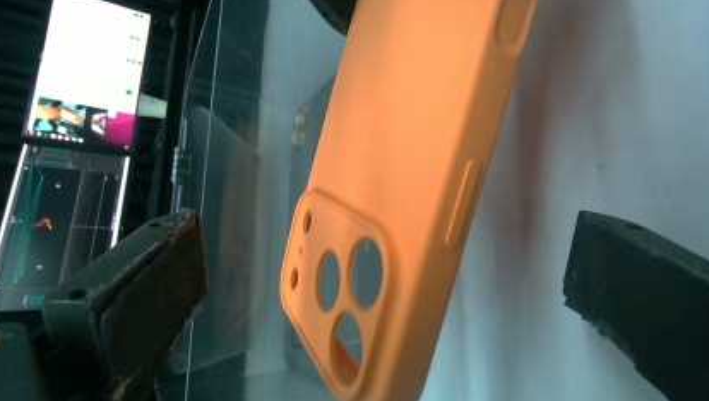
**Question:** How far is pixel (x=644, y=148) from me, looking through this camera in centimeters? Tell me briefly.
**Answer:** About 10.6 cm from the camera.

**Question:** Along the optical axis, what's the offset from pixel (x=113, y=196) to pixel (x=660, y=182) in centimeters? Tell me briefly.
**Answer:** -118.1 cm.

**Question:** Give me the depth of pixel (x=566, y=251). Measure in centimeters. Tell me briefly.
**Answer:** Looks like 12.3 cm.

